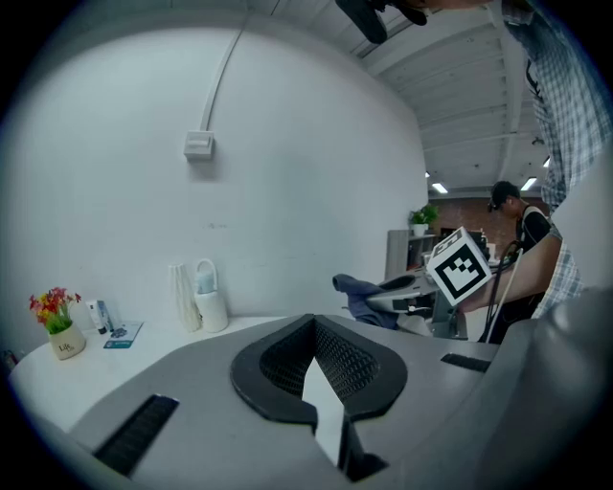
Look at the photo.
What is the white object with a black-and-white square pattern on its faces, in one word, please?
Cube
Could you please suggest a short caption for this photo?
Gripper's view of a white tabletop
I need to know: is the cloth at pixel x=360, y=293 nearer the camera than point x=212, y=250 is?
yes
What is the depth value of point x=316, y=301 in millimetres? Just the number.
665
what's the real distance point x=415, y=191 to the cloth at pixel x=360, y=293
In millimetres, please. Just the number.
1388
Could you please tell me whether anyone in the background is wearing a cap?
Yes, one person is.
